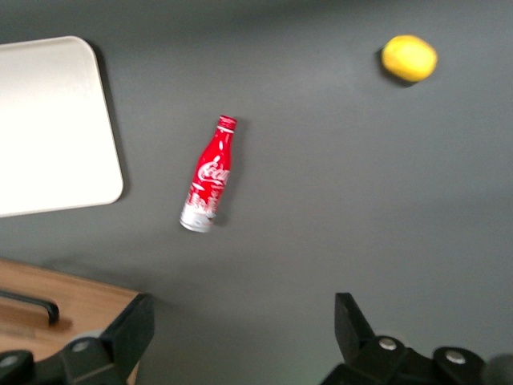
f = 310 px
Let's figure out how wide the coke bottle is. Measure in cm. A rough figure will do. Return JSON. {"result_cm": 5}
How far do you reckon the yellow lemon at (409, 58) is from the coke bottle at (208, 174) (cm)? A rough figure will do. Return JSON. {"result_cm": 34}
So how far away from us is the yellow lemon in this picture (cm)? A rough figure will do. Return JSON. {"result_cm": 45}
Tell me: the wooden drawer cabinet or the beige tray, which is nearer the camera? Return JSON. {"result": "wooden drawer cabinet"}
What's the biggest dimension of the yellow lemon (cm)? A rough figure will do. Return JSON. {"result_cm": 8}
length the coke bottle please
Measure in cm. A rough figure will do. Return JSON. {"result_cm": 19}
